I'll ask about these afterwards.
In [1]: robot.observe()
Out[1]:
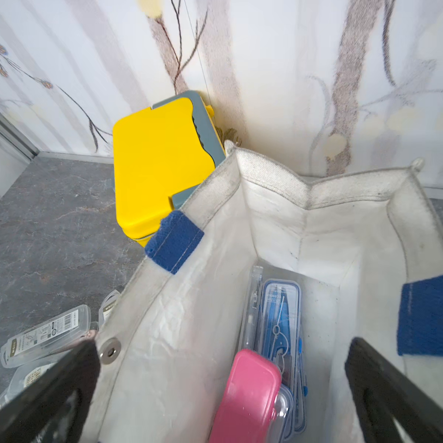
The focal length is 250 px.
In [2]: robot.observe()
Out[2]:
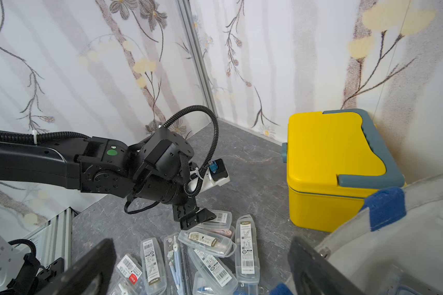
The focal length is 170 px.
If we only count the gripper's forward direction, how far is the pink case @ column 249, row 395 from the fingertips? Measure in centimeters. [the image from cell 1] 8.6
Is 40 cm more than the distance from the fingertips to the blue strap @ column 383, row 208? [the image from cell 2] yes
